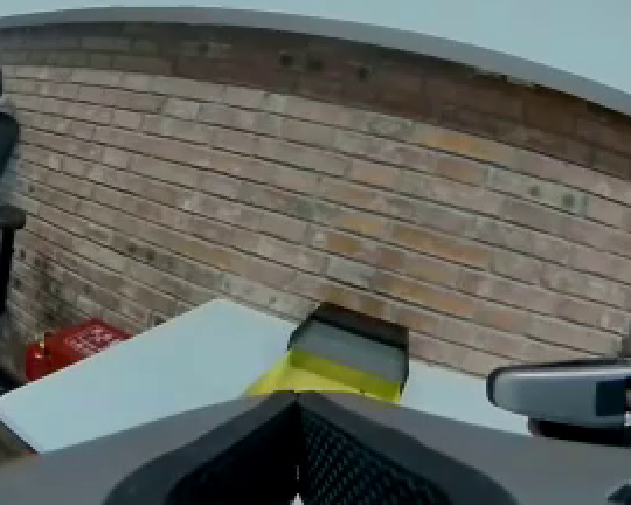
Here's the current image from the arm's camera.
1. nearer the camera? the box @ column 335, row 356 or the point at column 94, row 314
box @ column 335, row 356
2. From this vantage point, how far off is the point at column 71, row 1 (meters)? Just the number.
0.76
3. please estimate depth for the point at column 496, row 326
(Unit: meters) Just the number.
0.77
4. In three-dimensional space, how far apart are the point at column 279, row 108 and the box @ column 335, row 356 (meters)? Just the number.
0.59
5. What is the true 3D distance from the point at column 94, row 314 to the point at column 71, row 1 (meters)? Just the number.
0.97
6. dist the point at column 496, row 326 to the point at column 155, row 368 (meters)? Just the number.
0.71
7. i need the depth for the point at column 319, row 211
(Unit: meters) Just the number.
0.83
